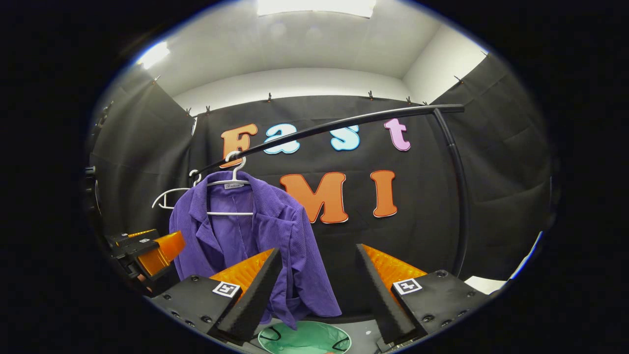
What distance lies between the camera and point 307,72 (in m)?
1.80

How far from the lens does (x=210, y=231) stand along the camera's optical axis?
0.34 m

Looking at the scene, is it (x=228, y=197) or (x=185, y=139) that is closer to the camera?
(x=228, y=197)

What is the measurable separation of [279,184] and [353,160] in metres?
0.48

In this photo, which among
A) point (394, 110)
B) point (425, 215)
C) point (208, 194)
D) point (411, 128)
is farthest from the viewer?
point (411, 128)

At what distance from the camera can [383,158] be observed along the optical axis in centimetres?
95.8

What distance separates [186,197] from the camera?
1.166 feet

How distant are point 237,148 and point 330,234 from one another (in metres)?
0.87

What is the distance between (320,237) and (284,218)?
53.8 cm

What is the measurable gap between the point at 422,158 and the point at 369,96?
746 mm

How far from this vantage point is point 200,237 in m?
0.31

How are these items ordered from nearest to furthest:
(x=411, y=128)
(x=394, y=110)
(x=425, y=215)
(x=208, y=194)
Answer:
(x=394, y=110), (x=208, y=194), (x=425, y=215), (x=411, y=128)

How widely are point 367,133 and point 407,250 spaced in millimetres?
934

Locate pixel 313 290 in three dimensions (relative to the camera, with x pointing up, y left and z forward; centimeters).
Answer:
(-37.6, 0.9, 36.9)

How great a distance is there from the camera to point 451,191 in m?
0.89

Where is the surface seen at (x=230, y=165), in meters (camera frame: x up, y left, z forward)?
(0.113, 0.558, 0.913)

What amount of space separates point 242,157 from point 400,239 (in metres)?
1.00

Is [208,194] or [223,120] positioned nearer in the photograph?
[208,194]

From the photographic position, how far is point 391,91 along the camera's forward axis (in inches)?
70.70

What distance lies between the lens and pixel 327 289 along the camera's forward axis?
1.227 ft

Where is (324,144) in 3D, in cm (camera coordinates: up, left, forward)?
(26.2, -5.0, 97.5)

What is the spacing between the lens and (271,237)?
15.05 inches

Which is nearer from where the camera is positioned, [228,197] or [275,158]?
[228,197]
